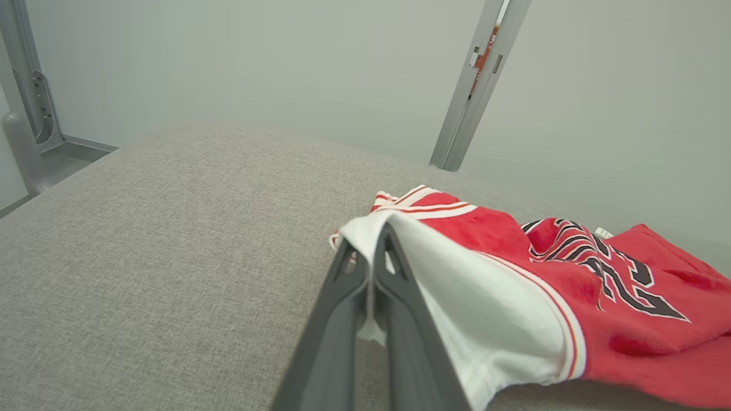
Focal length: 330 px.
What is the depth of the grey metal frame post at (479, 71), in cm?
68.8
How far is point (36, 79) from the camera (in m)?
0.77
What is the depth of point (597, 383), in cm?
21.7
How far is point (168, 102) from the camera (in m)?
0.78
